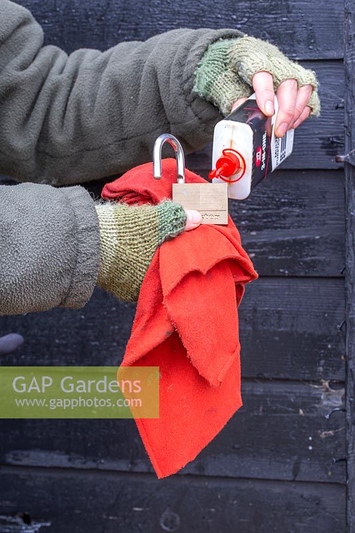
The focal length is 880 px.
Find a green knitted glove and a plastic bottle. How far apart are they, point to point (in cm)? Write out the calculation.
Green knitted glove: pixel (240, 70), depth ≈ 82.3 cm
Plastic bottle: pixel (248, 148), depth ≈ 74.9 cm
Difference in the image plane ≈ 8.4 cm
Depth difference = 82.3 - 74.9 = 7.4 cm
Distance = √(difference in the image plane² + depth difference²) = √(8.4² + 7.4²) = 11.2 cm
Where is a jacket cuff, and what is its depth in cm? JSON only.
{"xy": [82, 247], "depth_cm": 71.0}
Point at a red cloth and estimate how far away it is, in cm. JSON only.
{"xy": [187, 326], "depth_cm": 69.8}
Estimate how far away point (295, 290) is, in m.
1.028
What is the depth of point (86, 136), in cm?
94.0
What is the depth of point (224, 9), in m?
0.991
